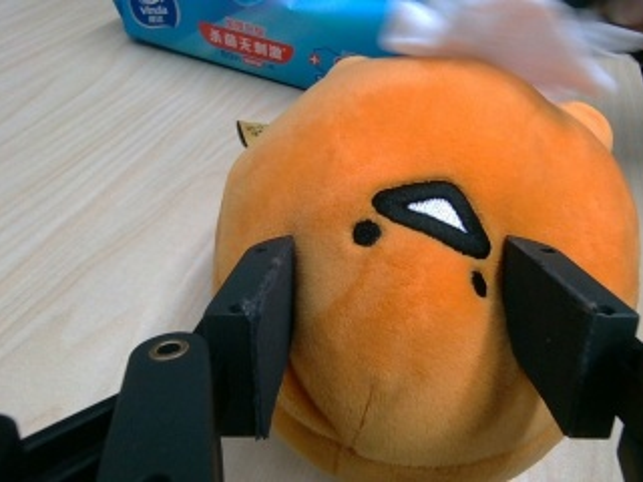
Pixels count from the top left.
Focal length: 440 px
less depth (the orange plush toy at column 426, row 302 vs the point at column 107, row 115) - the orange plush toy at column 426, row 302
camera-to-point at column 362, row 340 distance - 3.4 inches
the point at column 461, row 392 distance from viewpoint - 3.2 inches
